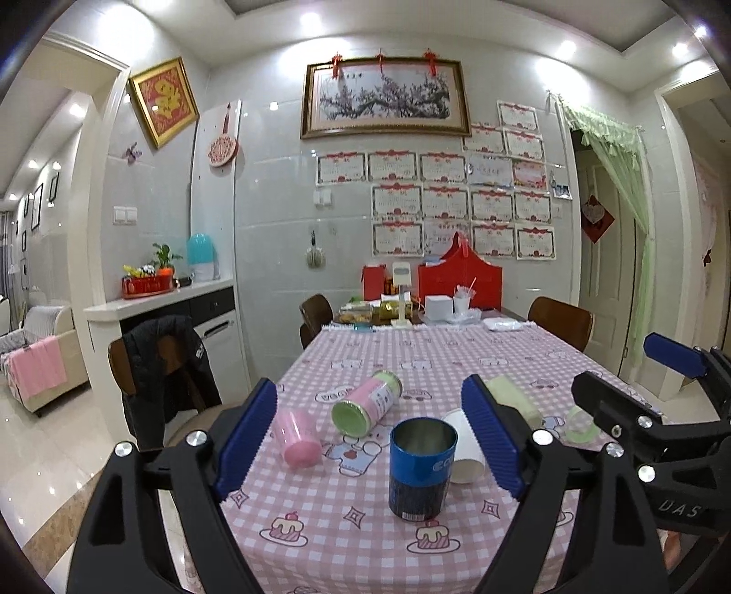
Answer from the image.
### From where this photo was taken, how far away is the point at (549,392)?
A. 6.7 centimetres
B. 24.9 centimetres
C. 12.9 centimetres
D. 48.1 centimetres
D.

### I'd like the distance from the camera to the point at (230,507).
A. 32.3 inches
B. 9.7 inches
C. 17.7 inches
B.

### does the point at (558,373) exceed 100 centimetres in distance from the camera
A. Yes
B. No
B.

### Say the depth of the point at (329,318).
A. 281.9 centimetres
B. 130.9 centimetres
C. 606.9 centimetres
B.

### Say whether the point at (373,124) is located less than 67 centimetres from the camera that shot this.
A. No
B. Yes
A.

